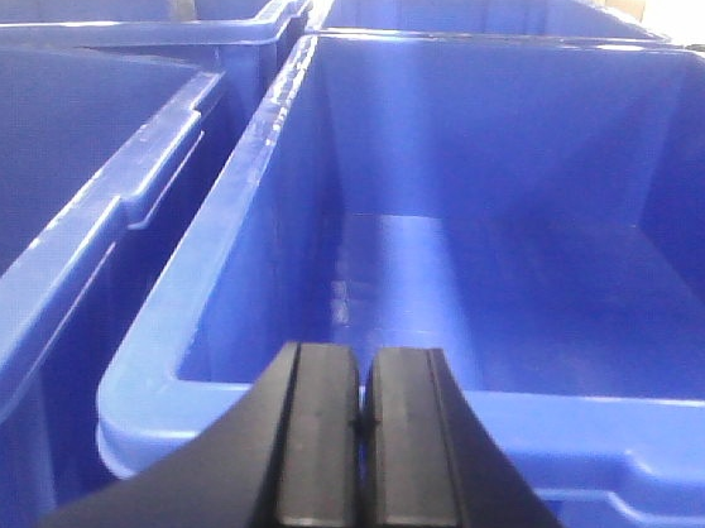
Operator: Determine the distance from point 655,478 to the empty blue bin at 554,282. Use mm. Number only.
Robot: 394
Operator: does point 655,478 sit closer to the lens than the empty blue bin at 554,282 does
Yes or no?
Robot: yes
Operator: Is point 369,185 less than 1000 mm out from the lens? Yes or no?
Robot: yes
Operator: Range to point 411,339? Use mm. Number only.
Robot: 433
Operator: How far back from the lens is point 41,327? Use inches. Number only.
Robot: 7
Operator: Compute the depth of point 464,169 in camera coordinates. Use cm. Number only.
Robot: 58
